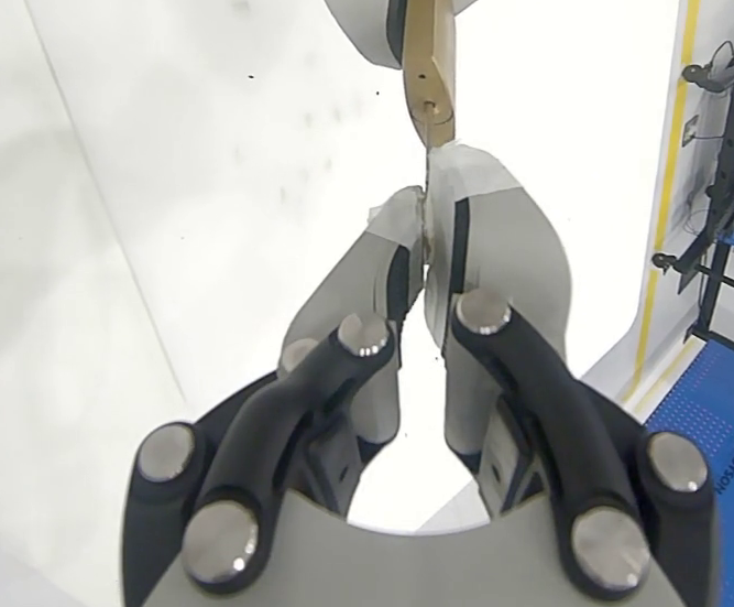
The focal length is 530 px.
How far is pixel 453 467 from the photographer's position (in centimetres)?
57.2

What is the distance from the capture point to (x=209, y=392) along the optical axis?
317mm

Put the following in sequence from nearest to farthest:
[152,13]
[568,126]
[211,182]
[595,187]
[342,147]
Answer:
[152,13] < [211,182] < [342,147] < [568,126] < [595,187]

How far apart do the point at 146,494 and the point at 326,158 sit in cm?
21.8

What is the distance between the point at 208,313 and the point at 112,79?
0.423ft

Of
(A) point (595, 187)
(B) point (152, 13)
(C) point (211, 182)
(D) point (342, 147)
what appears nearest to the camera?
(B) point (152, 13)

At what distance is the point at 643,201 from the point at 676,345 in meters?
3.31

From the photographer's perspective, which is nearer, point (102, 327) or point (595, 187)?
point (102, 327)

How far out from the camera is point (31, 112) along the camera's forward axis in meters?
0.19

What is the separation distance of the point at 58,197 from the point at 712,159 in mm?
3051

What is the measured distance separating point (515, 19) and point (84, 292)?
28.5 cm

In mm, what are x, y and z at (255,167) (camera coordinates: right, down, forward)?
(-53, -66, 252)

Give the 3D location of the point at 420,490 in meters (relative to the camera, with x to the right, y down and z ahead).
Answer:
(0.057, 0.179, 0.552)

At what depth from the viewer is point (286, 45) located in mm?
225

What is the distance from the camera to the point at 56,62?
0.597 feet

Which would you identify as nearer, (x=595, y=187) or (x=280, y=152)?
(x=280, y=152)

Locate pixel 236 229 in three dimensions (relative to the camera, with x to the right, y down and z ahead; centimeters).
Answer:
(-6.4, -3.7, 26.5)

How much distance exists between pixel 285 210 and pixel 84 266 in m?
0.10

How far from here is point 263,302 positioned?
302 millimetres

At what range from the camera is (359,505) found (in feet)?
1.61

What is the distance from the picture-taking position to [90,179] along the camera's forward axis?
0.21 meters

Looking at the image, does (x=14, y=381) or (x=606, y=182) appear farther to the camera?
(x=606, y=182)

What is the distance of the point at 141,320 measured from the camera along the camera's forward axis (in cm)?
26.6
